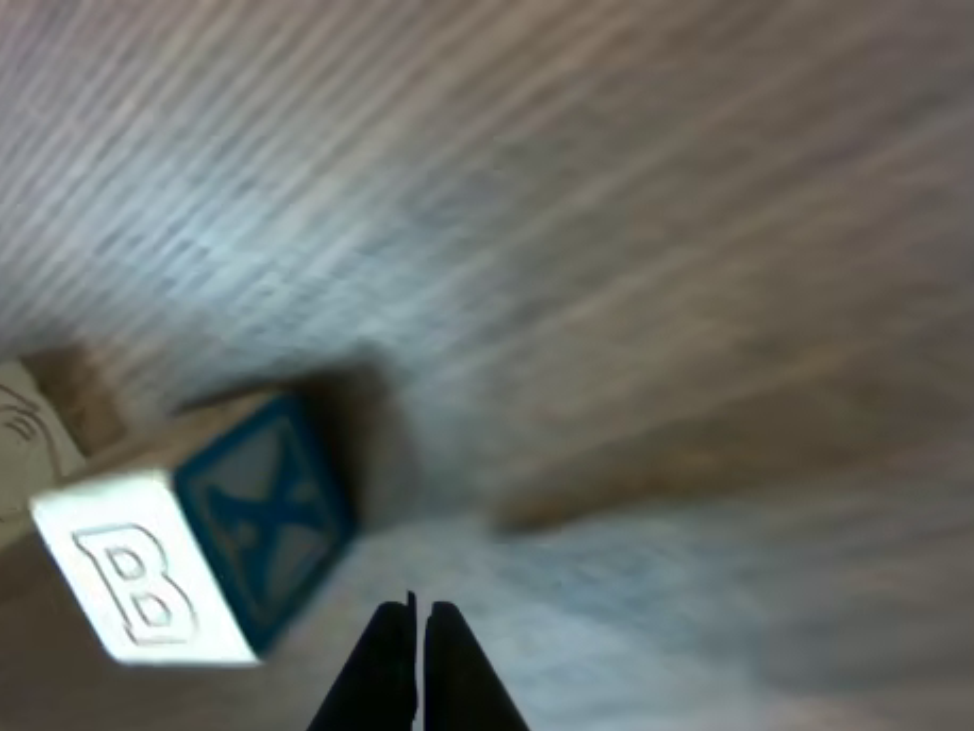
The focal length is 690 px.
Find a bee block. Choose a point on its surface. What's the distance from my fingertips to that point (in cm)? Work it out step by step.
Where the fingertips would meet: at (417, 633), depth ≈ 9.5 cm
Bee block: at (196, 538), depth ≈ 8.6 cm
Ahead = object depth - fingertip depth = 8.6 - 9.5 = -0.9 cm
Right of the fingertips ≈ -2.7 cm
Down from the fingertips ≈ -1.5 cm
Total distance = √(ahead² + right² + down²) = √((-0.9)² + (-2.7)² + (-1.5)²) = 3.2 cm
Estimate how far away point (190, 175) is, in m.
0.10
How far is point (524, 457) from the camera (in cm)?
9.8
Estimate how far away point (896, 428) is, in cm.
7.7
